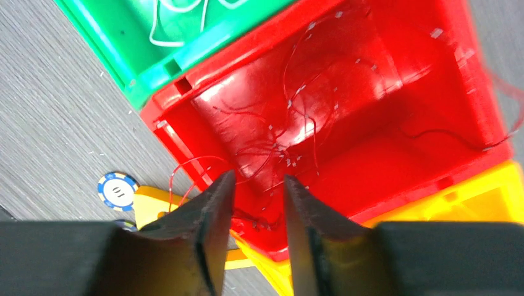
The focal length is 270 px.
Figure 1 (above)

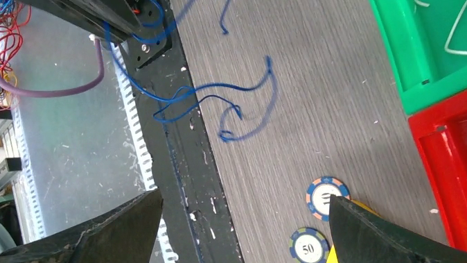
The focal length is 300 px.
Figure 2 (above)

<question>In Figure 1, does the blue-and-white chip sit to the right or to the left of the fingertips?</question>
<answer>left</answer>
